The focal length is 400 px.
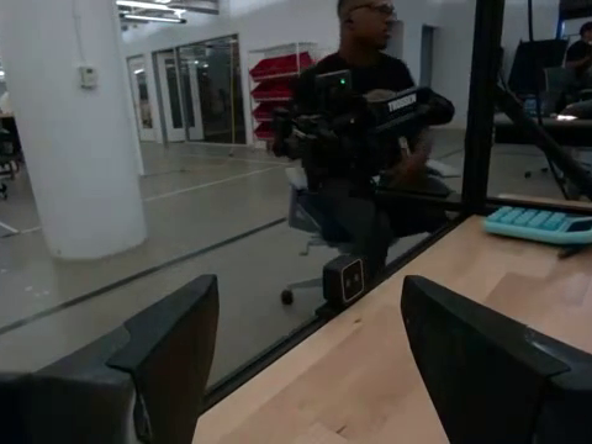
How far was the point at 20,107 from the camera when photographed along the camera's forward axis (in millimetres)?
1787

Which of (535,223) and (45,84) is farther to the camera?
(45,84)

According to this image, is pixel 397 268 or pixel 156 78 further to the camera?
pixel 156 78

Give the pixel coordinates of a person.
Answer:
(368, 74)

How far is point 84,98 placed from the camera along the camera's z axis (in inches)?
72.11

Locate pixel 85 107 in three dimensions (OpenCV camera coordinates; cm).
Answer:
(-100.9, -54.7, 184.9)

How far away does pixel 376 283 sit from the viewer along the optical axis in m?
0.508

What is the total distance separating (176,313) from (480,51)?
739mm

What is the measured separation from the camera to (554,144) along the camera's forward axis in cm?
69.6

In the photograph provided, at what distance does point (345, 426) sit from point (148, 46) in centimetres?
487.1

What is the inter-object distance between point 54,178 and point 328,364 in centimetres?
201.0

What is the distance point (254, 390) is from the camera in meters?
0.344

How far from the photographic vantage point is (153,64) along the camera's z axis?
440.9 centimetres

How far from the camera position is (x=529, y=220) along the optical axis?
2.034 feet

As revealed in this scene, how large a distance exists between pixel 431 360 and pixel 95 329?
5.662 ft

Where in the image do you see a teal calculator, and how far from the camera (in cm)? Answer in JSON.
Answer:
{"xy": [546, 222], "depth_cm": 60.3}

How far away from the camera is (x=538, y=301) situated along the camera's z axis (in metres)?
0.456

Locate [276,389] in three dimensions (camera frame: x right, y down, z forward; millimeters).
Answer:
(-17, 144, 341)

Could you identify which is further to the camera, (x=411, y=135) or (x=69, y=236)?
(x=69, y=236)
